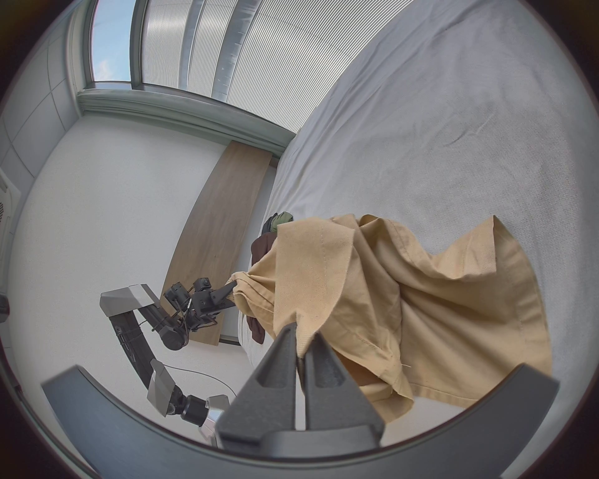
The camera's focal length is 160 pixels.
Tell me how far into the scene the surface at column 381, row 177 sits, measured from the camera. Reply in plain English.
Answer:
The surface at column 381, row 177 is at a depth of 234 millimetres.
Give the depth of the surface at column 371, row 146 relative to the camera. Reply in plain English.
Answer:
Along the camera's viewing axis, the surface at column 371, row 146 is 272 millimetres out.
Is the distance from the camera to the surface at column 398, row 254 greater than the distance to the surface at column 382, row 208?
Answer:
no
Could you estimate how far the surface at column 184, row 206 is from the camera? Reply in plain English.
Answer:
The camera is separated from the surface at column 184, row 206 by 974 millimetres.
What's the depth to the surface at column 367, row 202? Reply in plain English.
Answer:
The depth of the surface at column 367, row 202 is 251 millimetres.
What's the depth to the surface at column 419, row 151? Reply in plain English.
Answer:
Measured from the camera, the surface at column 419, row 151 is 173 millimetres away.
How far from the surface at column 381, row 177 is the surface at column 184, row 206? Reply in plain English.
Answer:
Measured point to point, the surface at column 184, row 206 and the surface at column 381, row 177 are 1196 millimetres apart.
